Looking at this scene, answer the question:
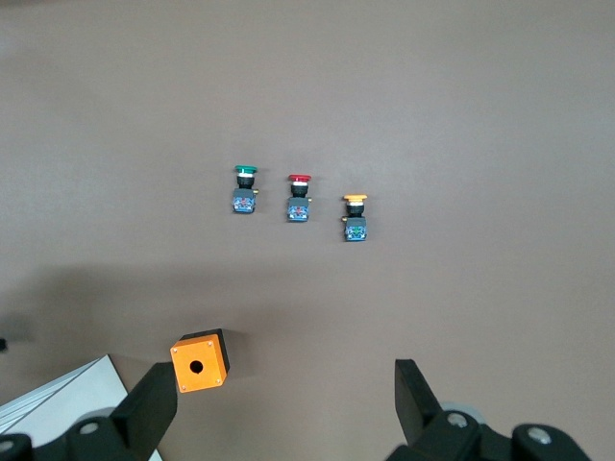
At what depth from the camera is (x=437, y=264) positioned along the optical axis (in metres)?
0.655

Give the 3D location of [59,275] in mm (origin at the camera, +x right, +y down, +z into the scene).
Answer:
(-446, 77, 655)

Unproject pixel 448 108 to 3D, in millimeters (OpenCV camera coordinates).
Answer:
(237, -213, 634)

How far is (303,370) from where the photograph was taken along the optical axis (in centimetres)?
67.0

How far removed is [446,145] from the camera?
2.096 ft

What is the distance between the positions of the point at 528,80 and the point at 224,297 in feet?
2.120

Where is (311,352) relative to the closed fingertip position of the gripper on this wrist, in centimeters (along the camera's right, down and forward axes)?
(1.4, 15.8, 50.4)

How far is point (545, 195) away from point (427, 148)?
0.225m

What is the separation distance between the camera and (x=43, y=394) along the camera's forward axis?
59.8 centimetres

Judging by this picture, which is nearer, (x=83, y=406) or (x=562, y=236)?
(x=83, y=406)

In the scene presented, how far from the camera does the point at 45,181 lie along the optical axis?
0.643 m

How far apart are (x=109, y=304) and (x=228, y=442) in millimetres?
332

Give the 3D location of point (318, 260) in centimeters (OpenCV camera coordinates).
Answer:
(1.5, 5.0, 65.5)

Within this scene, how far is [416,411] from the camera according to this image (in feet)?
0.386

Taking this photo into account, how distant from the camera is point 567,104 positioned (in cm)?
63.3

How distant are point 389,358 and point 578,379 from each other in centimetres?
34.9

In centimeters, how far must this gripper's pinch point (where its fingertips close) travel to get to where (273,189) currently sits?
50.2

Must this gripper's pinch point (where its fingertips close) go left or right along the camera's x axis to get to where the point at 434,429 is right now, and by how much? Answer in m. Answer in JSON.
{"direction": "right", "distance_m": 0.045}

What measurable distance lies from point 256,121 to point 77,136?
0.311 m

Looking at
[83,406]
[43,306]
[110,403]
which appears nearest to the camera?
[83,406]

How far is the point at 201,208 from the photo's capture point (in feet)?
2.126

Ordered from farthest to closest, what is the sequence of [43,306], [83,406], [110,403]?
[43,306] → [110,403] → [83,406]

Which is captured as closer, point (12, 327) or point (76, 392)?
point (76, 392)

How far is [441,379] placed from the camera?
0.671 metres

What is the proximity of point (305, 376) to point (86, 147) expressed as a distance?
1.829ft

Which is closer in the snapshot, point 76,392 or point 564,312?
point 76,392

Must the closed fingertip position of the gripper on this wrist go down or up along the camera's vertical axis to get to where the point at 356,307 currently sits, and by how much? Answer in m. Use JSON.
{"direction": "down", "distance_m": 0.075}
